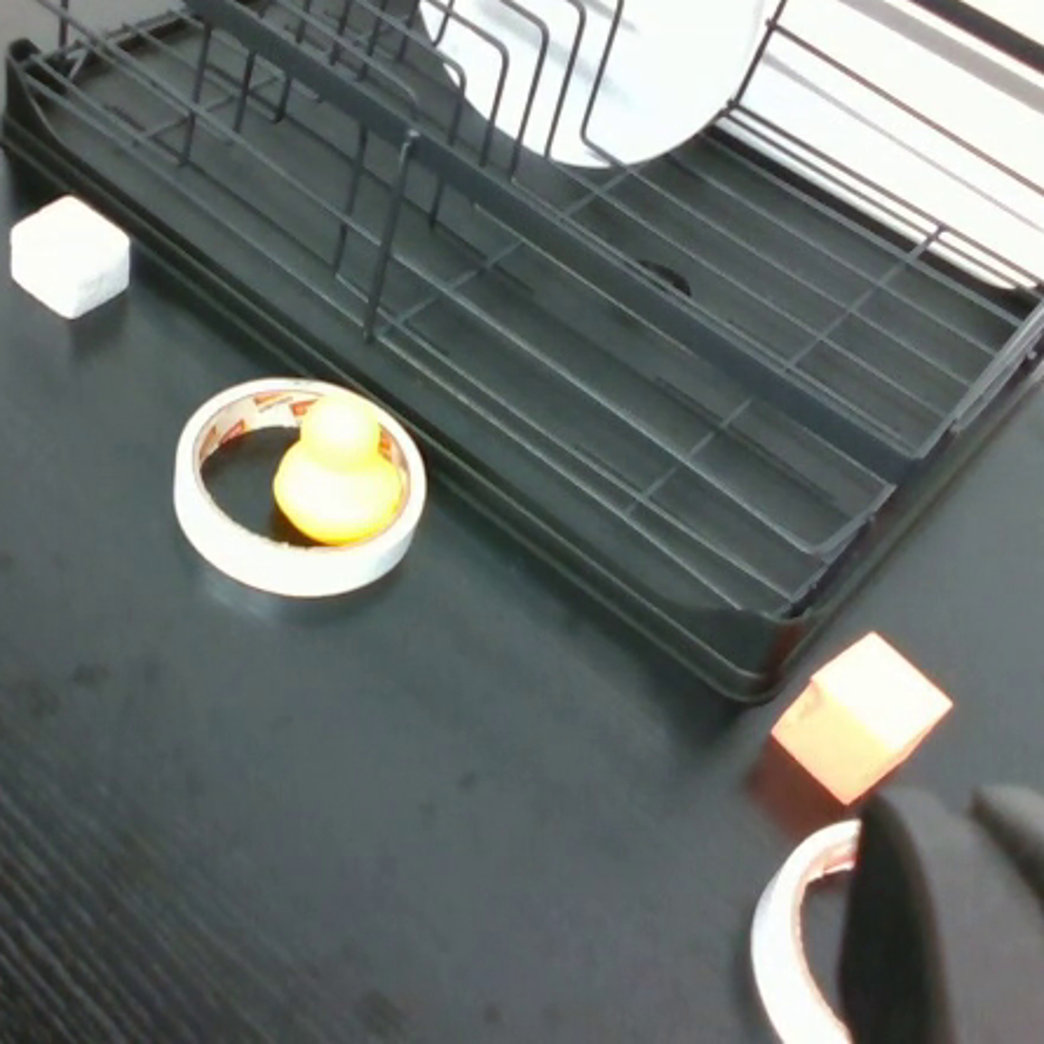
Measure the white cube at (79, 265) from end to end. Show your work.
Actual size ≈ 4.7 cm
Edges: (21, 221), (116, 293)
Apparent size = sqrt((116 - 21)^2 + (293 - 221)^2) = 119 px
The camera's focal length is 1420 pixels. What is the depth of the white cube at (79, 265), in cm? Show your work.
Depth = focal length * actual size / apparent size = 1420 * 4.7 / 119 = 56.1 cm
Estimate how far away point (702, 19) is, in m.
0.665
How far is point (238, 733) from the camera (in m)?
0.477
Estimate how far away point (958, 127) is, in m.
0.737
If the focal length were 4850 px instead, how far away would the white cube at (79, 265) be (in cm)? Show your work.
Depth = focal length * actual size / apparent size = 4850 * 4.7 / 119 = 191.6 cm
